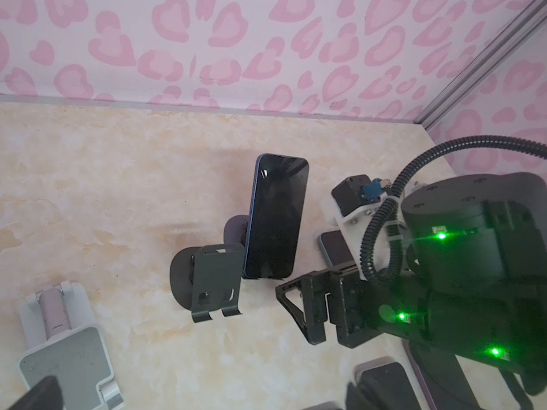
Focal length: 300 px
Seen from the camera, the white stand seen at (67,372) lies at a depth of 21 centimetres.
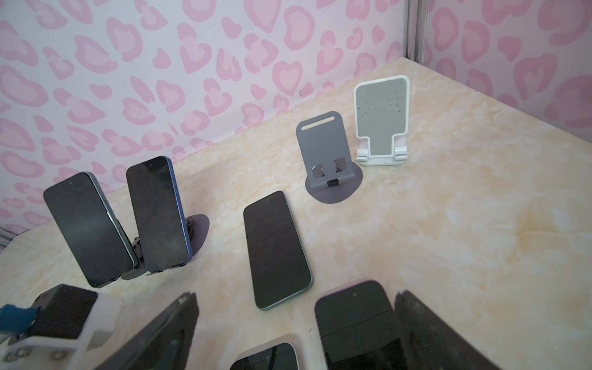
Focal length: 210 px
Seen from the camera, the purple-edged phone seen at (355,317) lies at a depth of 19 centimetres.
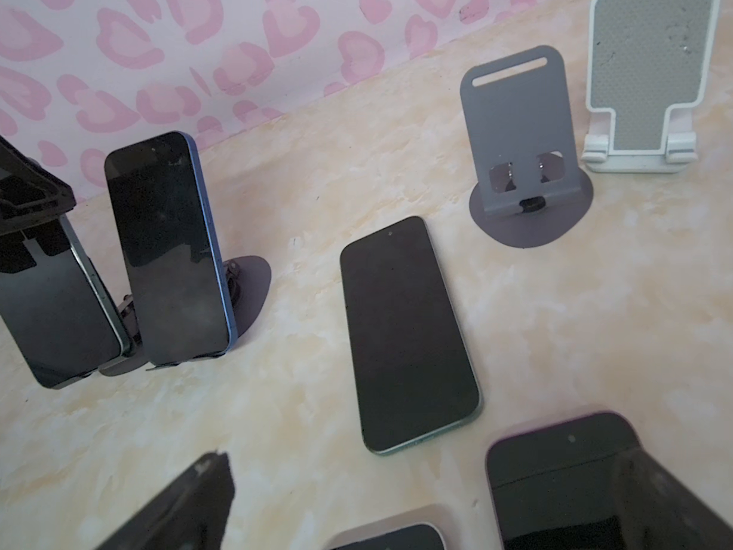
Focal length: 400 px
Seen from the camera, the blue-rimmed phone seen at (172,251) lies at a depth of 30 centimetres.
